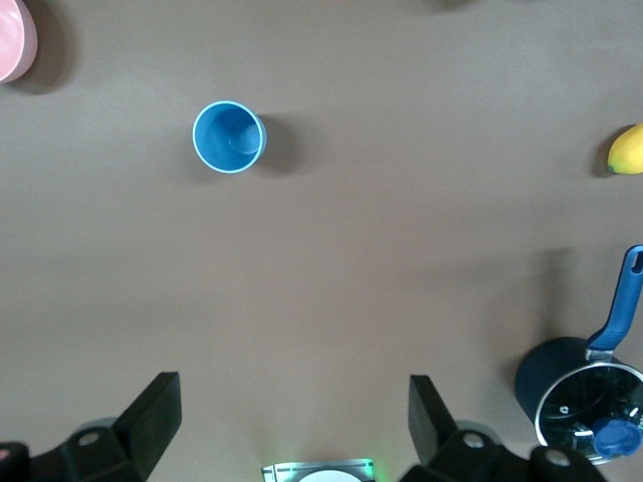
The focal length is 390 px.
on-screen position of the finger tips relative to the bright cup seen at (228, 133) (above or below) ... below
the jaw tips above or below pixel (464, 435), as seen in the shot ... above
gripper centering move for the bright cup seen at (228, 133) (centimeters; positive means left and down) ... (+11.5, -16.5)
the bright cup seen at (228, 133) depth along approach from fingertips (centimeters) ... 38.6
